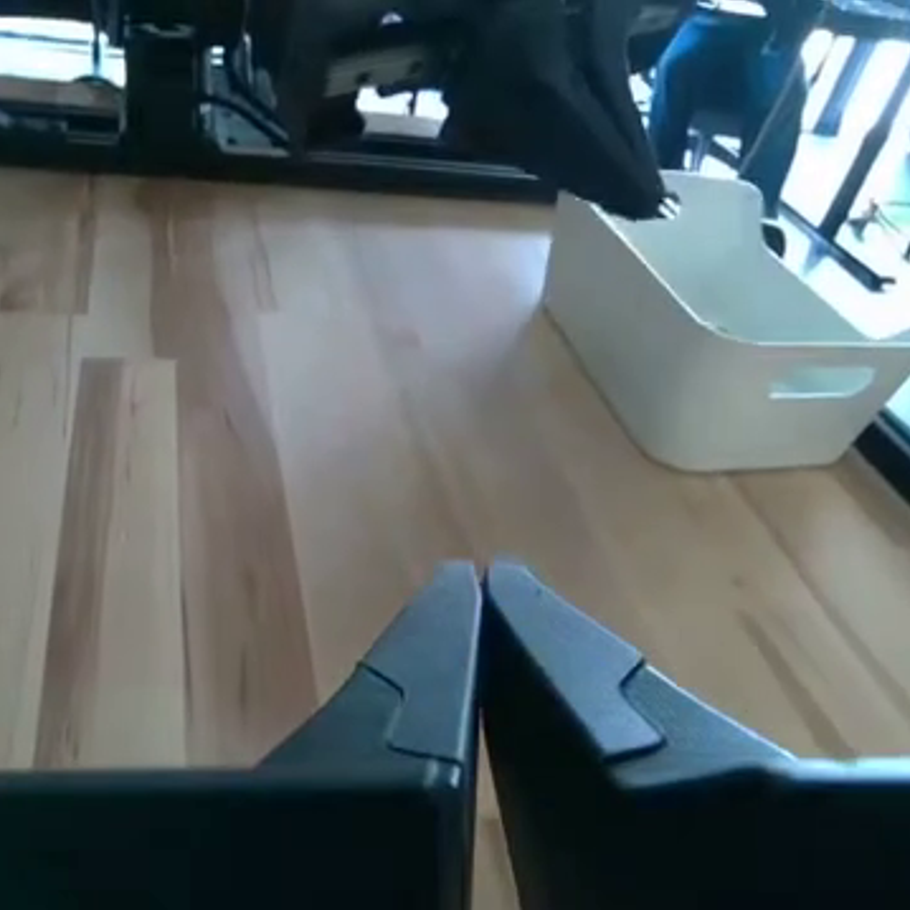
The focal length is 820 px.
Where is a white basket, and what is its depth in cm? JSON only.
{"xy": [743, 381], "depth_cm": 37.3}
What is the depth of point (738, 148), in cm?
281.6
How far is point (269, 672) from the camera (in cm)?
28.1
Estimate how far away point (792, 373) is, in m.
0.37
